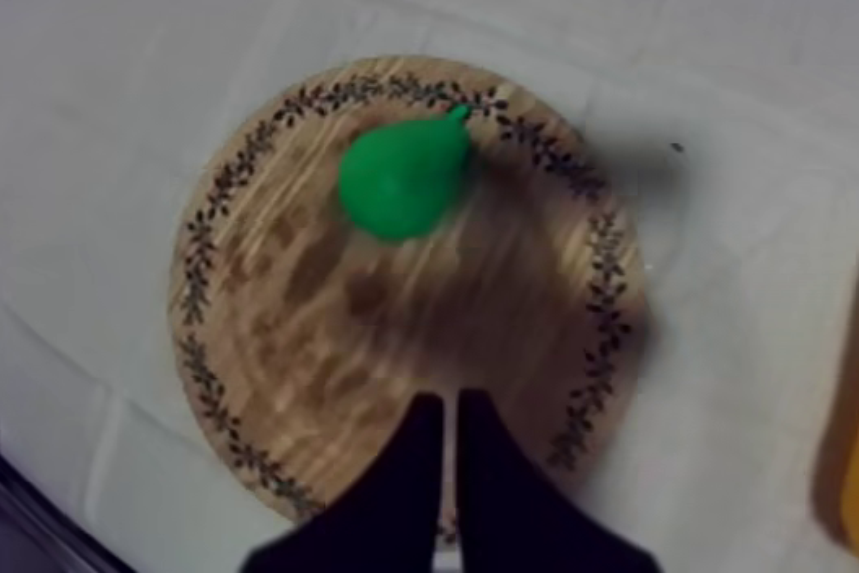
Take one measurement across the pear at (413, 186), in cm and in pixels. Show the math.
True size: about 6.6 cm
Edge pixels: (396, 123), (428, 236)
Apparent size = sqrt((428 - 396)^2 + (236 - 123)^2) = 117 px
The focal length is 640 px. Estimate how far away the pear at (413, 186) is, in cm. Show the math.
Depth = focal length * true size / apparent size = 640 * 6.6 / 117 = 36.1 cm
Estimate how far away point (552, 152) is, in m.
0.366
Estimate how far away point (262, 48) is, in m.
0.411
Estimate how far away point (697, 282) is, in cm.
35.7
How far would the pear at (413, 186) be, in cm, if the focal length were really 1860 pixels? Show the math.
Depth = focal length * true size / apparent size = 1860 * 6.6 / 117 = 104.9 cm
